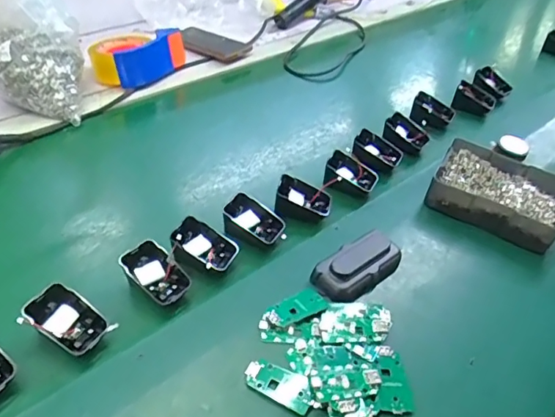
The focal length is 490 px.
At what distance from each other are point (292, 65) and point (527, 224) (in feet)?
1.720

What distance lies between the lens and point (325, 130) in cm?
77.3

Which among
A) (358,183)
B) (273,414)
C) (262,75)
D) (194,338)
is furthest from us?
(262,75)

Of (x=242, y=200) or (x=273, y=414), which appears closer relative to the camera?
(x=273, y=414)

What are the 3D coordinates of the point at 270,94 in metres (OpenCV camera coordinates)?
(-0.013, -0.216, 0.938)

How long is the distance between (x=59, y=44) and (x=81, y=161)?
0.595 feet

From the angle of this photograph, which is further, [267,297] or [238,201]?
[238,201]

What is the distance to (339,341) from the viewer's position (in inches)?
18.43

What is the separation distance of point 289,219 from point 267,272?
0.260 ft

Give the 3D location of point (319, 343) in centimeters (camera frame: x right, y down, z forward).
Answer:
(4.0, 12.8, 46.6)

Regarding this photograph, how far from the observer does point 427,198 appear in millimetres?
634

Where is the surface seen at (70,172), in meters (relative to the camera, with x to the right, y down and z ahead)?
(-0.334, -0.058, 0.795)

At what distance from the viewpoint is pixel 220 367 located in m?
0.447

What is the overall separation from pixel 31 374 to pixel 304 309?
264 millimetres

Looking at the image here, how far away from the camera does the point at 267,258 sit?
56.4 centimetres

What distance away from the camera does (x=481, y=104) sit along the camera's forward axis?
2.759ft

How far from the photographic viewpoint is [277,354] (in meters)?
0.458

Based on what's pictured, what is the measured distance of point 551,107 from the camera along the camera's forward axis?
3.190 ft

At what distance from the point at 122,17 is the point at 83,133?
92.8 cm

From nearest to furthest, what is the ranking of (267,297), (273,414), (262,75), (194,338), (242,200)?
(273,414) < (194,338) < (267,297) < (242,200) < (262,75)

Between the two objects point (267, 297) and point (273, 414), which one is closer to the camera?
point (273, 414)

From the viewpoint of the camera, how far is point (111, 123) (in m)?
0.839

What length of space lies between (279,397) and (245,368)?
0.040 meters
